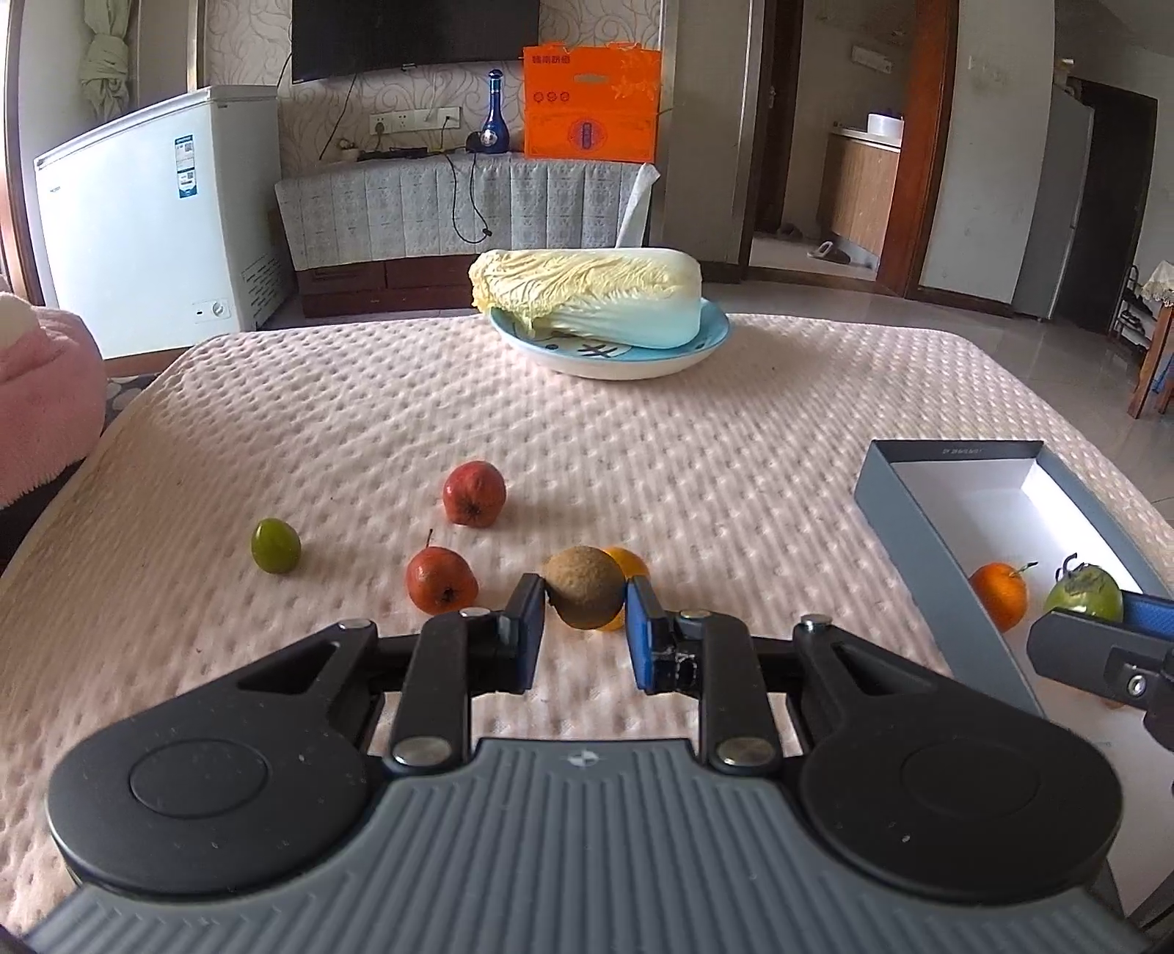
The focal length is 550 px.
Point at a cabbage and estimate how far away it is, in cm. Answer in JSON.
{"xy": [588, 300], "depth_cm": 42.0}
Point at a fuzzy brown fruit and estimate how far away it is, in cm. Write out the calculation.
Pixel: (584, 584)
Opposite edges: (575, 546), (598, 628)
Apparent size = √((598 − 575)² + (628 − 546)²) = 85 px
Real size ≈ 2.3 cm
Distance from the camera = focal length × real size / apparent size = 550 × 2.3 / 85 = 14.9 cm
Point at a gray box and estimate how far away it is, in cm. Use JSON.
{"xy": [918, 528], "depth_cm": 24.1}
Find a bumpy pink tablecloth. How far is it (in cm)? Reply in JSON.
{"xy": [331, 410], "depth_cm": 37.1}
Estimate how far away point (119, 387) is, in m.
0.40
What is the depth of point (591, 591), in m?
0.14
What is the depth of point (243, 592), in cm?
23.2
